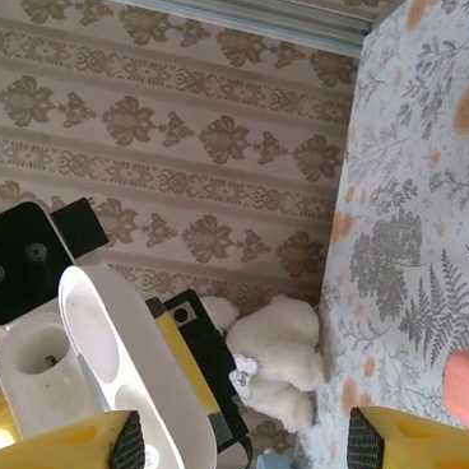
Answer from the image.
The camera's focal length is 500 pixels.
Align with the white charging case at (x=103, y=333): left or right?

From what I can see, left.

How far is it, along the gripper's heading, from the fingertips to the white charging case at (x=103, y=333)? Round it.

Roughly 3 centimetres ahead of the tips.

